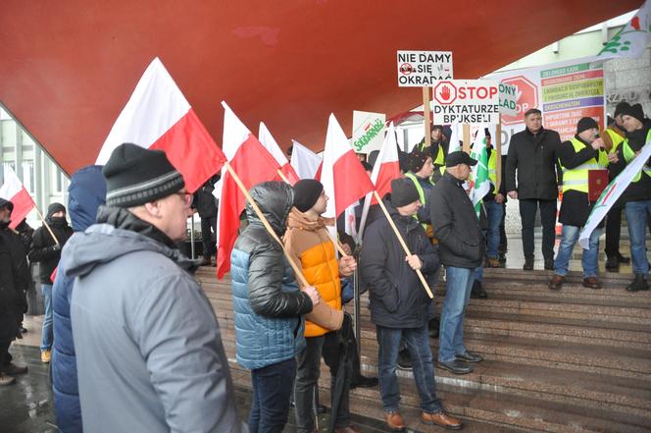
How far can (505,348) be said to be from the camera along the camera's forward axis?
16.1ft

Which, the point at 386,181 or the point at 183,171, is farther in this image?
the point at 386,181

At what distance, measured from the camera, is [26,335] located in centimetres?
788

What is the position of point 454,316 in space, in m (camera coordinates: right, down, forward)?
(1.12, 0.87, 4.56)

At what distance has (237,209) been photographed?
4.00 m

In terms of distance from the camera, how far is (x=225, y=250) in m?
3.82

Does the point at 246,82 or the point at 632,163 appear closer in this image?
the point at 632,163

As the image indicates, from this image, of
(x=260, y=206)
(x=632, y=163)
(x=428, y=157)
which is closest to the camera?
(x=260, y=206)

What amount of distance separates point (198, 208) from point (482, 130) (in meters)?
5.06

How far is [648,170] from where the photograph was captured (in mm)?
5289

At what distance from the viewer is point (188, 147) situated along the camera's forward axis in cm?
341

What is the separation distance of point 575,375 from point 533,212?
235 centimetres

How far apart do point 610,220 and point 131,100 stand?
226 inches

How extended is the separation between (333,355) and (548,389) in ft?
6.18

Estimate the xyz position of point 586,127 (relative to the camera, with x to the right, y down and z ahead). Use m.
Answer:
(2.79, -0.95, 5.59)

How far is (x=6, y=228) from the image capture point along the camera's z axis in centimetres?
588

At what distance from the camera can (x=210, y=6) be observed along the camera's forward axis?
289 inches

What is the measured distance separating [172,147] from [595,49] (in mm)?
12423

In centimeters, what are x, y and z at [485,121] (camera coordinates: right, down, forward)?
(196, -116, 641)

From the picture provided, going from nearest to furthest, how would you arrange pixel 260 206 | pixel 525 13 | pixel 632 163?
pixel 260 206 → pixel 632 163 → pixel 525 13

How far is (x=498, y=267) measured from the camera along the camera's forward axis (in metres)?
6.73

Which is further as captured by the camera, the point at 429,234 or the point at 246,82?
the point at 246,82

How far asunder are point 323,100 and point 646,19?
5192 mm
